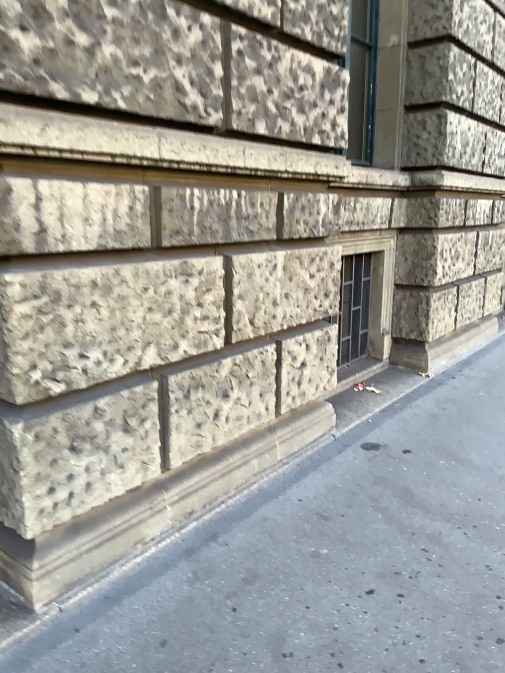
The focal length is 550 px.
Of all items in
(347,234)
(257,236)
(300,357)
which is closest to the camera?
(257,236)

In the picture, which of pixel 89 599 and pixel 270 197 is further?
pixel 270 197

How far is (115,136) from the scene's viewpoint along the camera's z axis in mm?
2033

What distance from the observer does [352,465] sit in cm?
329

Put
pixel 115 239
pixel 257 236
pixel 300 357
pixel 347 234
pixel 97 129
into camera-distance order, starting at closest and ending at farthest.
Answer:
pixel 97 129
pixel 115 239
pixel 257 236
pixel 300 357
pixel 347 234

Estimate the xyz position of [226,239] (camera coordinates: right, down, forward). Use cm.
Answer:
(-12, -43, 268)

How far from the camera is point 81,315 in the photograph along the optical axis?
6.71 feet

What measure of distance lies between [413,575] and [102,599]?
1.26m

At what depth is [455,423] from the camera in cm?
386

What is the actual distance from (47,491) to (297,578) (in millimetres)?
1061

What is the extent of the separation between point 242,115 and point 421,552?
2166 mm

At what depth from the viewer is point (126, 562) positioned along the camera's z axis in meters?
2.35

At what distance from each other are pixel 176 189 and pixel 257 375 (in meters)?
1.13

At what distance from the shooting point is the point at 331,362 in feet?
11.6

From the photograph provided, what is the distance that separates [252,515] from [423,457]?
123 cm

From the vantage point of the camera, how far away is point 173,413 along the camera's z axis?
254cm

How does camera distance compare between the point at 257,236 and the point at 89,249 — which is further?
the point at 257,236

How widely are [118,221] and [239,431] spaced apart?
4.46ft

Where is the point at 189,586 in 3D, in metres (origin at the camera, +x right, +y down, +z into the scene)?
(-0.25, 1.03, 2.22)

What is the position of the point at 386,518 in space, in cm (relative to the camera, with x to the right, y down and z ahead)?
(67, 93, 274)

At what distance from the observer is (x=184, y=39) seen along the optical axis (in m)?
2.27

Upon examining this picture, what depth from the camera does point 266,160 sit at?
279 cm

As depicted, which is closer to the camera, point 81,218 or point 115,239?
point 81,218
